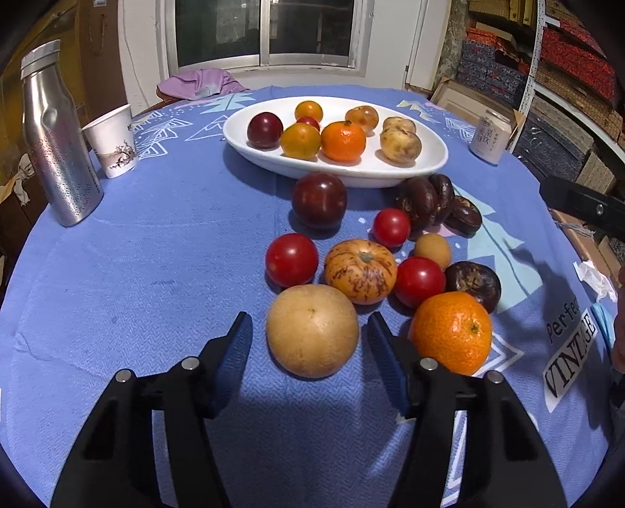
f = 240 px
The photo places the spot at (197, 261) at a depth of 14.9 cm.
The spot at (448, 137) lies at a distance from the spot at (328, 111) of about 24.1 cm.
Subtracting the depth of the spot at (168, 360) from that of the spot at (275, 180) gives 10.6 cm.
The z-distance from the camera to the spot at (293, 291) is 10.9 cm.
